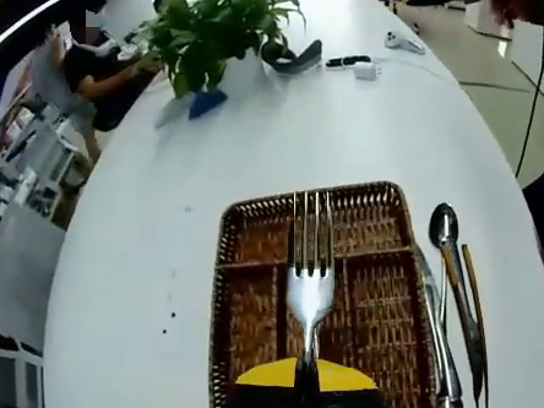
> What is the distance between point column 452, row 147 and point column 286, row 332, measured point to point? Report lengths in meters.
It comes to 0.406 meters.
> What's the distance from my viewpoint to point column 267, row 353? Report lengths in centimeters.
It's about 28.9 centimeters away.
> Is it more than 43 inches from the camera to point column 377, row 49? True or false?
false
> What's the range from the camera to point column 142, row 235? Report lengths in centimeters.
It's 49.8 centimeters away.
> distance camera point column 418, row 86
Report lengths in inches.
Its depth is about 18.9 inches.
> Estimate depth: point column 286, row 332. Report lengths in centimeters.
Roughly 29.5 centimeters.
